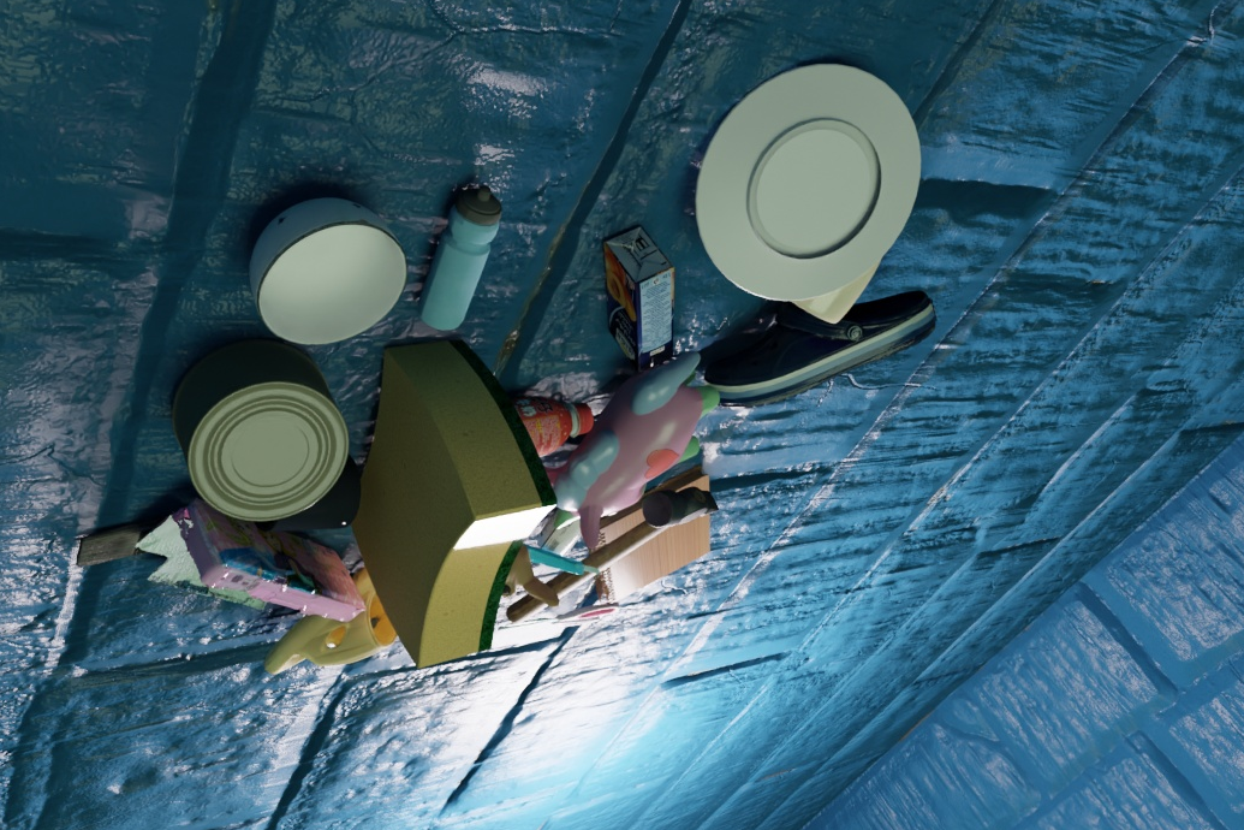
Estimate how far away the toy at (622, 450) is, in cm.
114.9
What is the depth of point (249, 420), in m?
0.84
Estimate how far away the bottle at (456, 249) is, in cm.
88.1
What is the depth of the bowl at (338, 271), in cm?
80.5
